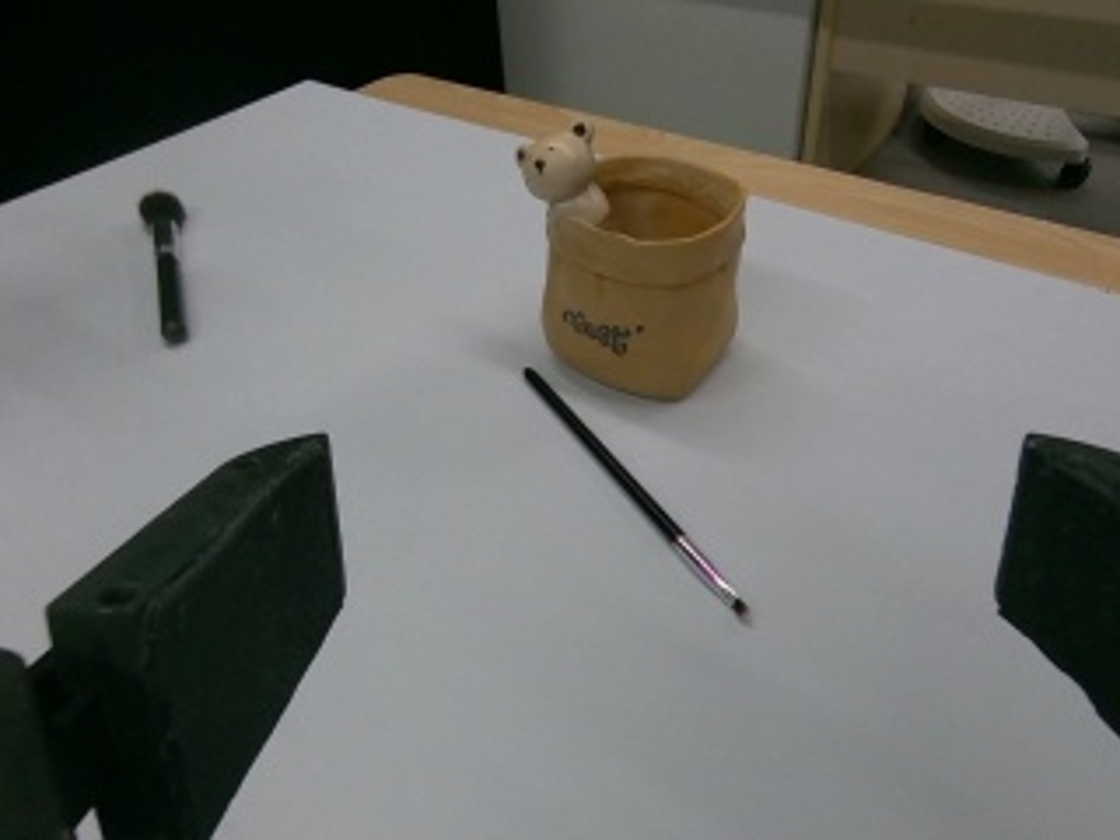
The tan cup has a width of seven centimetres.
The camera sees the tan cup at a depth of twenty-eight centimetres.
